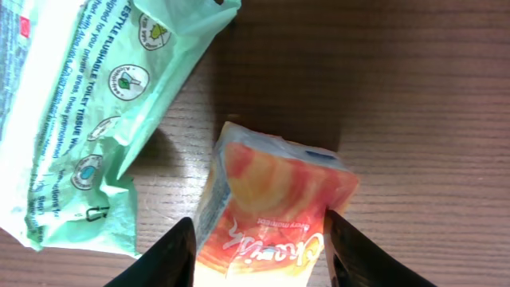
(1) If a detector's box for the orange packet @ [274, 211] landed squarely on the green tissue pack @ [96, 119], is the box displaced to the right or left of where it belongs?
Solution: left
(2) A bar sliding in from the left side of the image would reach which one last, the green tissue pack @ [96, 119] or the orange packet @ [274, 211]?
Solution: the orange packet
